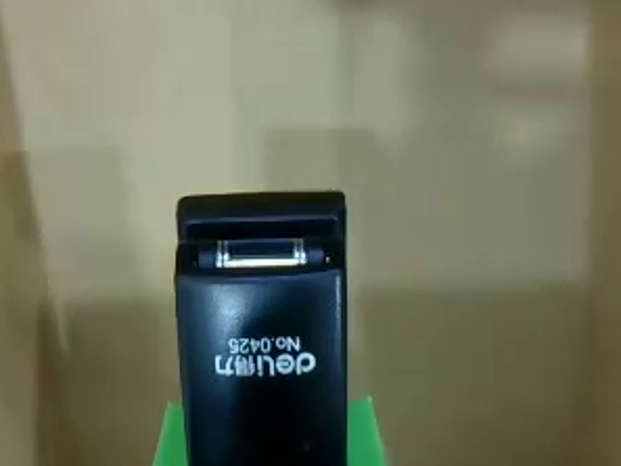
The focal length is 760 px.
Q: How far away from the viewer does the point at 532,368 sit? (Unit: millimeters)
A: 241 mm
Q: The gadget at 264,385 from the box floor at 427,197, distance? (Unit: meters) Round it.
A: 0.12 m
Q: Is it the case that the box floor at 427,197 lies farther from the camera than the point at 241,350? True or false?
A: true
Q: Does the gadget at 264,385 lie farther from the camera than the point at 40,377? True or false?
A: false
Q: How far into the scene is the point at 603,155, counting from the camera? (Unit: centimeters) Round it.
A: 20 cm
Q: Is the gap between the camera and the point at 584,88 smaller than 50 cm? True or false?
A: true
